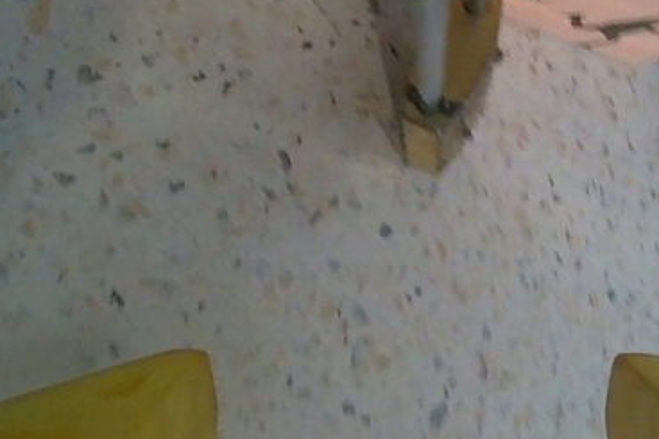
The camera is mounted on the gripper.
- Suppose a half-photo thumbnail must include the small brass padlock at (445, 92). Which half, right or left, should it show?
- Right
- Is the small brass padlock at (445, 92) most distant from the right or left edge of the photo?
- Left
